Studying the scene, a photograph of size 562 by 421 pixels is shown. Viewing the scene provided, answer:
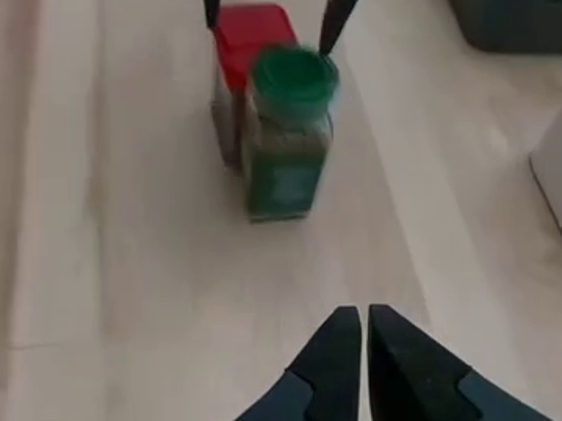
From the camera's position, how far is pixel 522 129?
401 millimetres

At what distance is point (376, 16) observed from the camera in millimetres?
454

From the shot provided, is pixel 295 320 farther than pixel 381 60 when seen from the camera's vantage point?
No

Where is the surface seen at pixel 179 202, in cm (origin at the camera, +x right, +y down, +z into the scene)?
(-6.4, -0.5, 32.8)

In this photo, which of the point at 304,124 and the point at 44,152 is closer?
the point at 304,124

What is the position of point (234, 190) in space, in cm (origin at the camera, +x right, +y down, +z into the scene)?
(-3.0, -1.3, 33.8)

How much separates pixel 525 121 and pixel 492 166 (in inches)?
2.53

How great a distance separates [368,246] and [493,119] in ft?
0.554

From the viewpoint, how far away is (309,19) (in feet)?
1.445

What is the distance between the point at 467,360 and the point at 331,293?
0.297ft

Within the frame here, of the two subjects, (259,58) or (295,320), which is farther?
(295,320)

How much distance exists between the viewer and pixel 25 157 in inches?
13.13

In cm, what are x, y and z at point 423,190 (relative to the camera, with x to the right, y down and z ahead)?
(10.2, -1.4, 35.7)

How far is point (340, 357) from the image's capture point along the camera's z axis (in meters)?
0.076

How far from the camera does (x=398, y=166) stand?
365mm

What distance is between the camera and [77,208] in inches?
12.51

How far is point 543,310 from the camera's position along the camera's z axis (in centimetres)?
31.5

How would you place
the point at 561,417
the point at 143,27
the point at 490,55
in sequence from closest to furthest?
the point at 561,417
the point at 143,27
the point at 490,55

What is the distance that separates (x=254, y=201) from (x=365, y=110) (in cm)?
13.6

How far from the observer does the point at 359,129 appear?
37.9 cm

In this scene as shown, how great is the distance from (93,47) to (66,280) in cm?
19.0

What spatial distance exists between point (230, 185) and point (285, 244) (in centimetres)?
5.6

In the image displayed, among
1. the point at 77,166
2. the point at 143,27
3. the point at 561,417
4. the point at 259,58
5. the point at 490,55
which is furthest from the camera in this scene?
the point at 490,55
